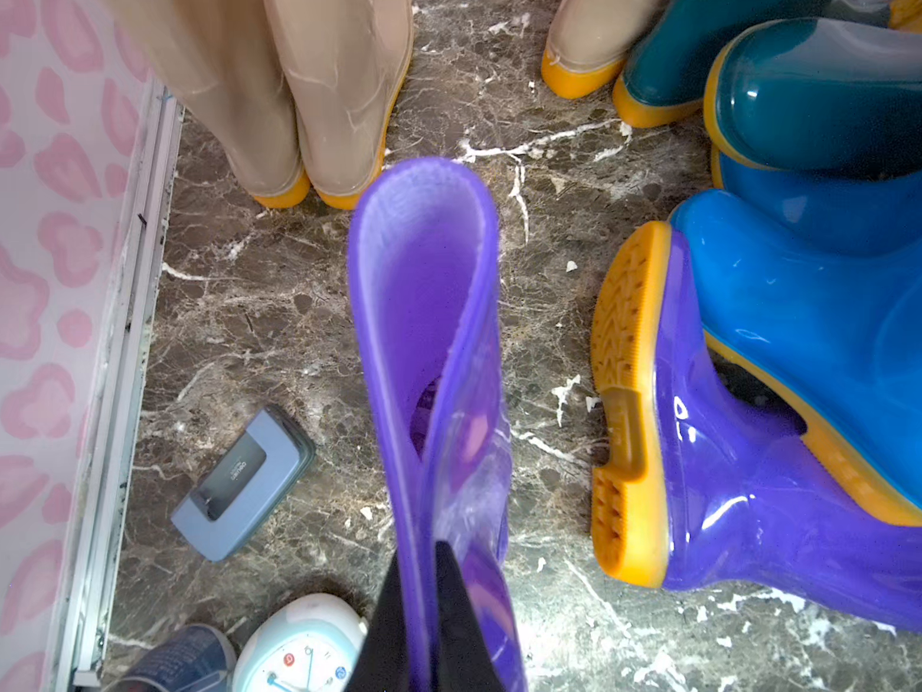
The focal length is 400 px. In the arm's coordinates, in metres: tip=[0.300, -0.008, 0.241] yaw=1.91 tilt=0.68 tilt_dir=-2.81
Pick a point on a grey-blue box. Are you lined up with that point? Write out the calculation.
Grey-blue box: at (241, 483)
Where the gripper would land, going straight down: (421, 560)
Error right in the image ≈ -0.137 m
Error up in the image ≈ -0.011 m, after correcting for the viewing angle (in raw pixels, the point is above the landing spot)
Image right, in the arm's axes = (cos(yaw), sin(yaw)) = (cos(1.91), sin(1.91)) = (-0.333, 0.943)
Image up, in the arm's axes = (-sin(yaw), cos(yaw)) = (-0.943, -0.333)
Move = error right × image right + error up × image up = -0.137 × (-0.333, 0.943) + (-0.011) × (-0.943, -0.333) = (0.056, -0.126) m
Goal = tip + move = (0.300, -0.008) + (0.056, -0.126) = (0.356, -0.134) m
Length of the move = √(0.056² + (-0.126)²) = 0.138 m
Lined up (within 0.02 m)? 0.138 ≥ 0.02, so no
